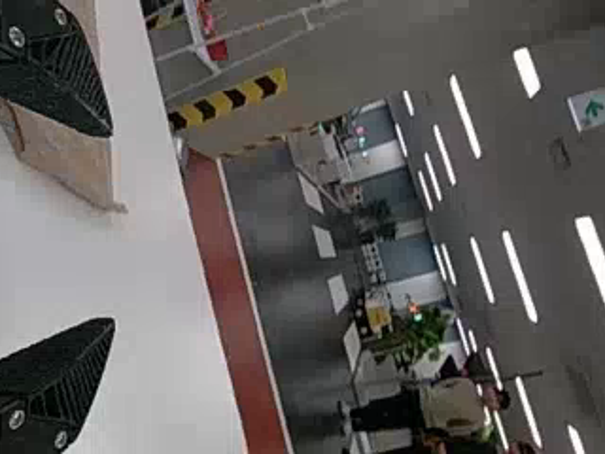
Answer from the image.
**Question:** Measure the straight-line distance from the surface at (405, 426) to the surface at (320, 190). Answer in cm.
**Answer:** 554.4

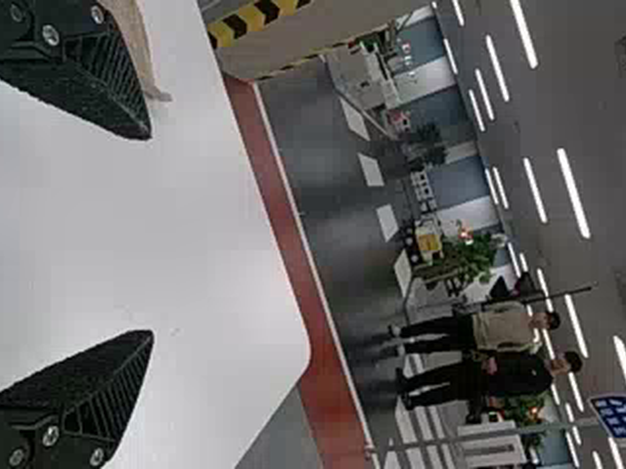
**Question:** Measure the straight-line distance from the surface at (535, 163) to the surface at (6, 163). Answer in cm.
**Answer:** 804.3

